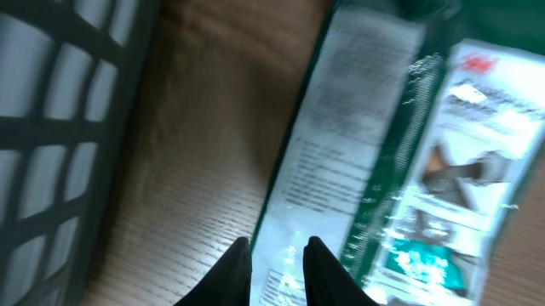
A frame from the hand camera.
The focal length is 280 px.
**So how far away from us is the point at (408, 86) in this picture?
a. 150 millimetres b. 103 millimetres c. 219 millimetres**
a

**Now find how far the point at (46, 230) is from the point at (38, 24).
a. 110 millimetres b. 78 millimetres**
b

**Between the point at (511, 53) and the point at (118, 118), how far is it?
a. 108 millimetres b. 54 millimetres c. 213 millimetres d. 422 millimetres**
c

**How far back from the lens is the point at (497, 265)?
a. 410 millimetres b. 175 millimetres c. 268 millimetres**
b

